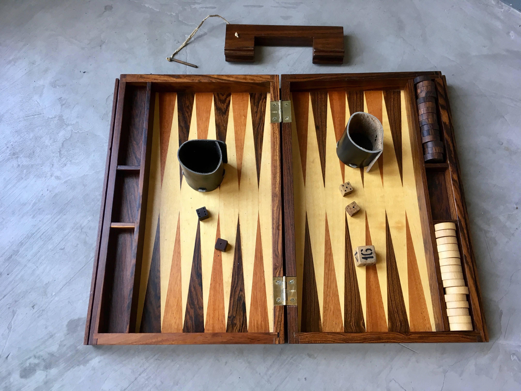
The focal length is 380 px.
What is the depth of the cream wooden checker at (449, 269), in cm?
49.5
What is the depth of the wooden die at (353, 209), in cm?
53.3
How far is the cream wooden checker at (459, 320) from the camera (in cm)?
47.7
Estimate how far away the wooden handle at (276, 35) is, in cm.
63.3
